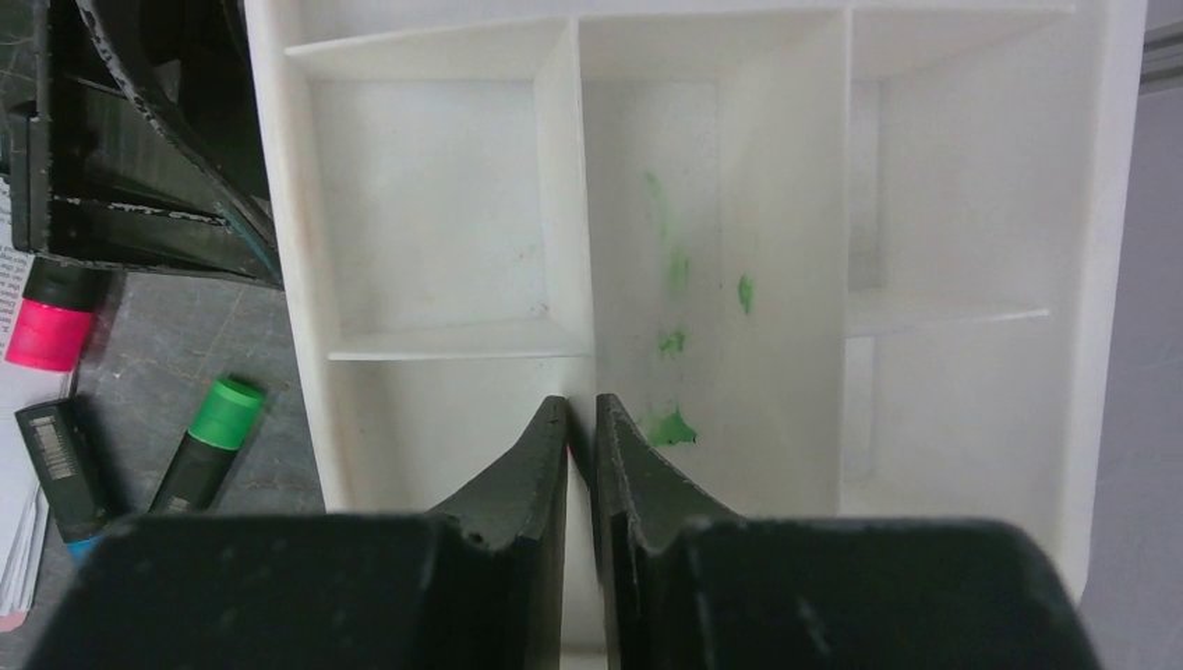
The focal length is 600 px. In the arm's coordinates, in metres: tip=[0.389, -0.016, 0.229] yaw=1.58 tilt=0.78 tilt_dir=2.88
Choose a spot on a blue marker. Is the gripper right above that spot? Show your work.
Blue marker: pixel (59, 447)
Spot straight below the gripper: (560, 383)
Error right in the image ≈ -0.220 m
Error up in the image ≈ -0.061 m
Image right, in the arm's axes = (cos(yaw), sin(yaw)) = (cos(1.58), sin(1.58)) = (-0.009, 1.000)
Image up, in the arm's axes = (-sin(yaw), cos(yaw)) = (-1.000, -0.009)
Move = error right × image right + error up × image up = -0.220 × (-0.009, 1.000) + (-0.061) × (-1.000, -0.009) = (0.063, -0.219) m
Target = tip + move = (0.389, -0.016) + (0.063, -0.219) = (0.452, -0.235) m
Length of the move = √(0.063² + (-0.219)²) = 0.228 m
Lined up (within 0.02 m)? 0.228 ≥ 0.02, so no
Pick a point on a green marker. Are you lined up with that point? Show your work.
Green marker: pixel (232, 405)
Spot straight below the gripper: (560, 383)
Error right in the image ≈ -0.139 m
Error up in the image ≈ -0.045 m
Image right, in the arm's axes = (cos(yaw), sin(yaw)) = (cos(1.58), sin(1.58)) = (-0.009, 1.000)
Image up, in the arm's axes = (-sin(yaw), cos(yaw)) = (-1.000, -0.009)
Move = error right × image right + error up × image up = -0.139 × (-0.009, 1.000) + (-0.045) × (-1.000, -0.009) = (0.046, -0.139) m
Target = tip + move = (0.389, -0.016) + (0.046, -0.139) = (0.435, -0.155) m
Length of the move = √(0.046² + (-0.139)²) = 0.146 m
Lined up (within 0.02 m)? 0.146 ≥ 0.02, so no
